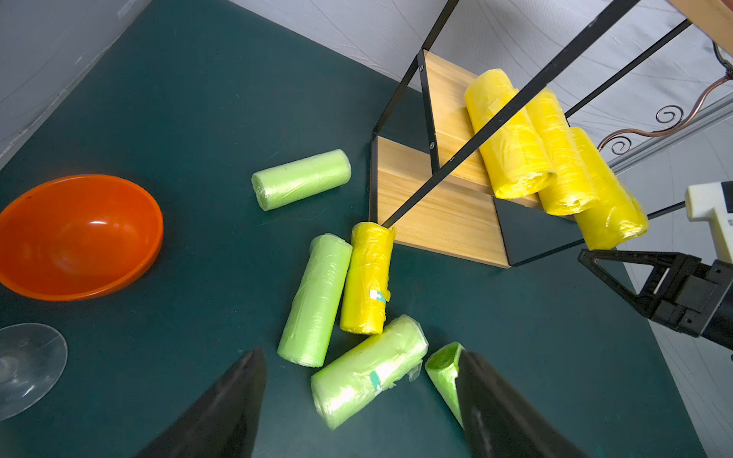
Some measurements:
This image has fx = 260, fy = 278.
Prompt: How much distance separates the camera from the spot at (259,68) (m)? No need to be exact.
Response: 0.46 m.

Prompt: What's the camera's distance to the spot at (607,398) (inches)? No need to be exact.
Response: 18 in.

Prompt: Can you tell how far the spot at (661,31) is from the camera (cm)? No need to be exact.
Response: 49 cm.

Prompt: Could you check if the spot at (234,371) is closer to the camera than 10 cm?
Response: Yes.

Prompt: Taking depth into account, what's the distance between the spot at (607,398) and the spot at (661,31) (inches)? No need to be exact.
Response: 26 in.

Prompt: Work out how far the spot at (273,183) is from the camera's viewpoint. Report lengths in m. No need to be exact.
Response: 0.33 m.

